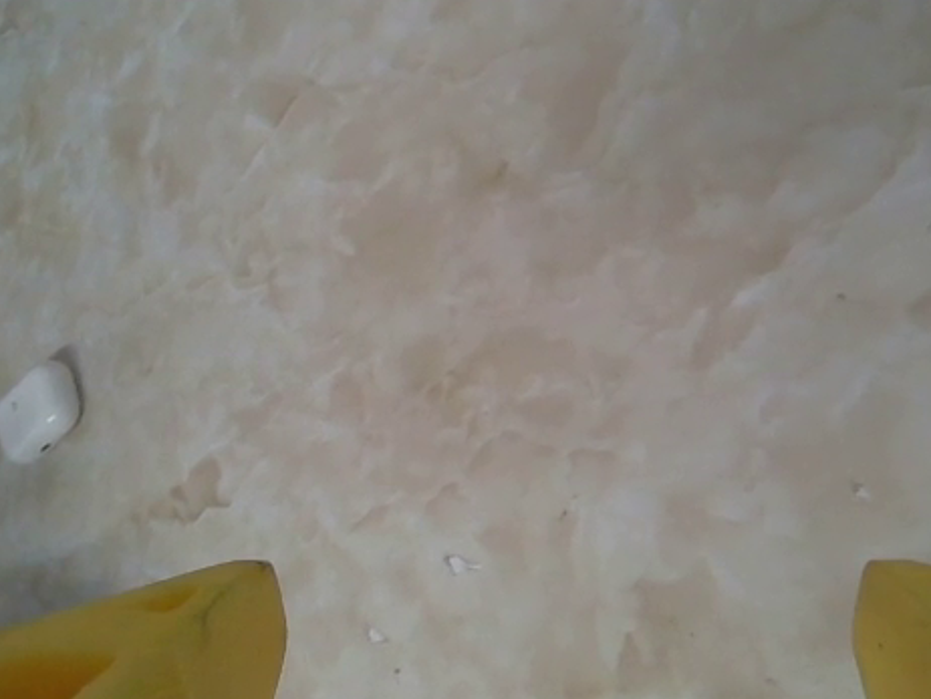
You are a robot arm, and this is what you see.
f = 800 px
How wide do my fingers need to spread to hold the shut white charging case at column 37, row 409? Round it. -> It's about 6 cm across.
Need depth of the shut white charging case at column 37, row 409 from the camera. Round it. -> It's about 43 cm away.
